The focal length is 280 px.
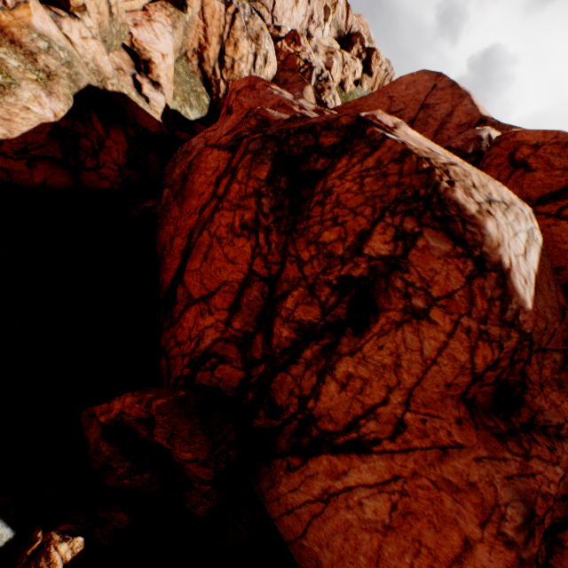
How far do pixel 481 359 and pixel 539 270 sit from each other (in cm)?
351

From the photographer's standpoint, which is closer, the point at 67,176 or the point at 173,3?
the point at 67,176

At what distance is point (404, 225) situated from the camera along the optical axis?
7793 millimetres

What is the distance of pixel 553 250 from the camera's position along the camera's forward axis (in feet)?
41.8

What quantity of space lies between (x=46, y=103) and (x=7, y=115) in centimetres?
153

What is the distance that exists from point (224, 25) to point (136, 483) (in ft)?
109

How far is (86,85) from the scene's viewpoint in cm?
1371

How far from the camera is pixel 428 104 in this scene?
29.6 metres

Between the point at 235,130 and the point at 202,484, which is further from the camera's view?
the point at 235,130

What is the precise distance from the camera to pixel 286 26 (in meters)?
39.5

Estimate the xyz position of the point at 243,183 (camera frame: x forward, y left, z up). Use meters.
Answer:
(9.80, 1.39, 3.48)

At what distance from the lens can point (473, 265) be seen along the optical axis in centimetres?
770

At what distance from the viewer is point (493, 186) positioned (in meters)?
9.30

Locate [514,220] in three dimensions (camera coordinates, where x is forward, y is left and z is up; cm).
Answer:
(858, -696, 192)

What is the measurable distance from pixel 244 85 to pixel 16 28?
30.6 feet

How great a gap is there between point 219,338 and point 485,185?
9935 mm

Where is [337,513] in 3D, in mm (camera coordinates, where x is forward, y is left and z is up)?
(9148, -1730, -7390)

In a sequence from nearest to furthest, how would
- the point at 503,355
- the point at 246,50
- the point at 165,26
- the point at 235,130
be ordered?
the point at 503,355
the point at 235,130
the point at 165,26
the point at 246,50

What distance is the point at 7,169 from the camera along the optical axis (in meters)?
11.4

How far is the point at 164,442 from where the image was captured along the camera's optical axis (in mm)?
8039

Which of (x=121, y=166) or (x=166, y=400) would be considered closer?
(x=166, y=400)

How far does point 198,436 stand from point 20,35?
1698cm

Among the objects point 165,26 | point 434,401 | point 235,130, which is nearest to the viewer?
point 434,401
